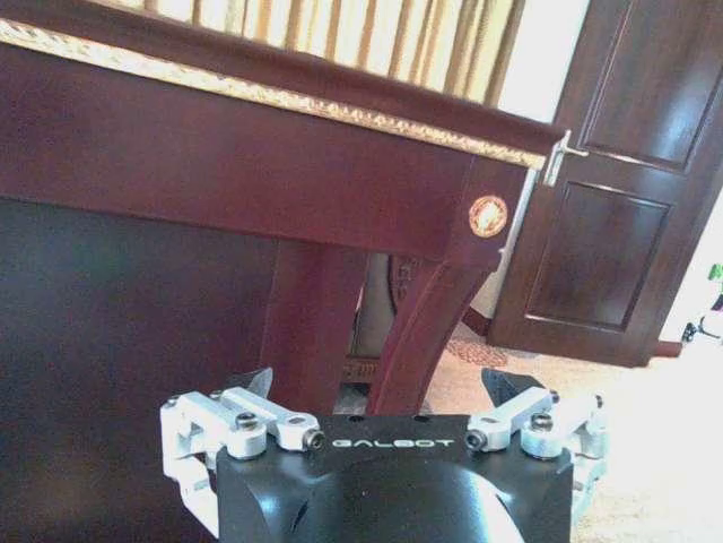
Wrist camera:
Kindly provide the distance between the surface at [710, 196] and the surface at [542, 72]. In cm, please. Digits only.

94.9

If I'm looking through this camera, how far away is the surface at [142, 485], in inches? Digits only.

31.6

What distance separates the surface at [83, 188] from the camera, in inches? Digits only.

13.8

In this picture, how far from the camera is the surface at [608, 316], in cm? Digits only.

211.8

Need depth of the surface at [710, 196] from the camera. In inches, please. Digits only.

78.5

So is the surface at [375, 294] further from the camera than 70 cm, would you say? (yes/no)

Yes.

